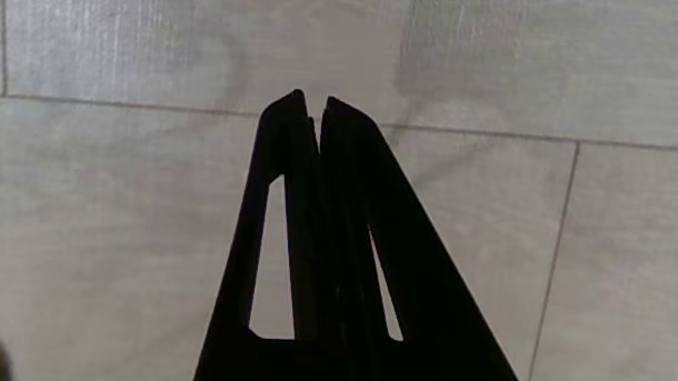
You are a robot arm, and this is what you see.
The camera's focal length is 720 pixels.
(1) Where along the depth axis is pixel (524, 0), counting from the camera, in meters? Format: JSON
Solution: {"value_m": 0.33}
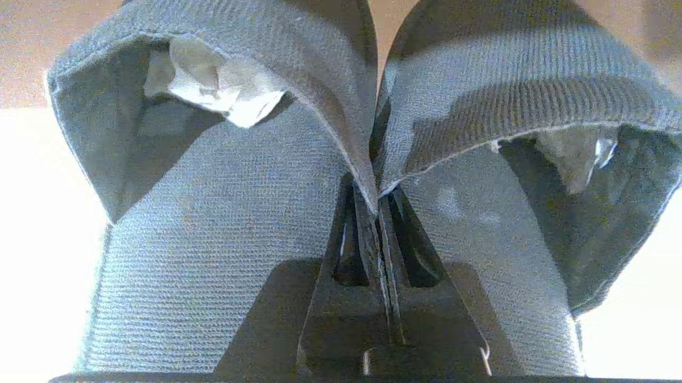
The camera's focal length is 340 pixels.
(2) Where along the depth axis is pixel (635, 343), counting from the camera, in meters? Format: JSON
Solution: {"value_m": 0.29}
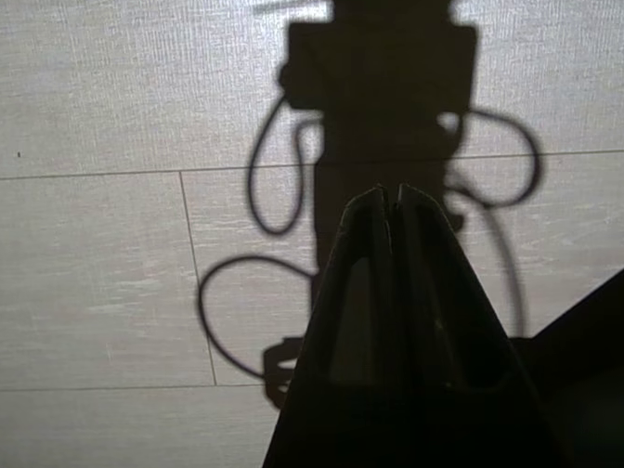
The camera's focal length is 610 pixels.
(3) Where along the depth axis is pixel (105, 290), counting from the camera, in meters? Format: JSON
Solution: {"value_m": 0.49}
